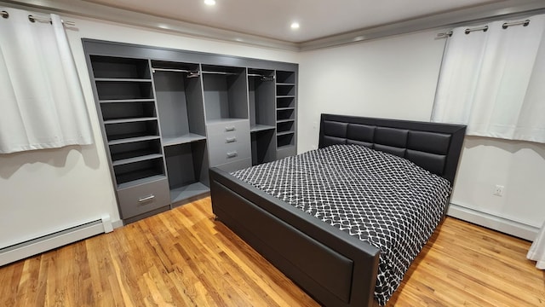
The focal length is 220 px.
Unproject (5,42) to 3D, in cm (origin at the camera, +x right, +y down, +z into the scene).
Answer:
(-212, -88, 176)

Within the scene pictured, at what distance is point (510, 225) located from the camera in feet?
7.56

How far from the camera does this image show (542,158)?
2.11m

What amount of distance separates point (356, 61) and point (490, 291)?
2.90 metres

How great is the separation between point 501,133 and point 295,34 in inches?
107

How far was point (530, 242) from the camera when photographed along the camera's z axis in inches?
87.4

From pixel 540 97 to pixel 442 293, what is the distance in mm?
1949

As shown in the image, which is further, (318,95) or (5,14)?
(318,95)

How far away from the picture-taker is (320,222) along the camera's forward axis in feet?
5.02

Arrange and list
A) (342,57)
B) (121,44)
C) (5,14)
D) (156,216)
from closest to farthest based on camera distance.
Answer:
1. (5,14)
2. (121,44)
3. (156,216)
4. (342,57)

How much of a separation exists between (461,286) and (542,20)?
7.79 feet

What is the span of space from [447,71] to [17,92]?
13.6ft

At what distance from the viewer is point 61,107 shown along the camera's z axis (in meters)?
2.05

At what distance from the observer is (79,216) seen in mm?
2375

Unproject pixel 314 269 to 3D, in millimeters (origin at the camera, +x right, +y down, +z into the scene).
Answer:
(291, 802, 1528)

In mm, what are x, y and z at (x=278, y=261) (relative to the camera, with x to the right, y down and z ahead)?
(47, 906, 1864)

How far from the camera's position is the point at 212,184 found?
2.54 meters

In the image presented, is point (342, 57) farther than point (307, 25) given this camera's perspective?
Yes

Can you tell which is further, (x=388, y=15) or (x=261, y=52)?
(x=261, y=52)

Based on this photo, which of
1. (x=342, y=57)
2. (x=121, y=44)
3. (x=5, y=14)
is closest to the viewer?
(x=5, y=14)

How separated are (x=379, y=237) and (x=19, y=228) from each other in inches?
124

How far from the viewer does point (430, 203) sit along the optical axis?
204 cm

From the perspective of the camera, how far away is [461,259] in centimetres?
201
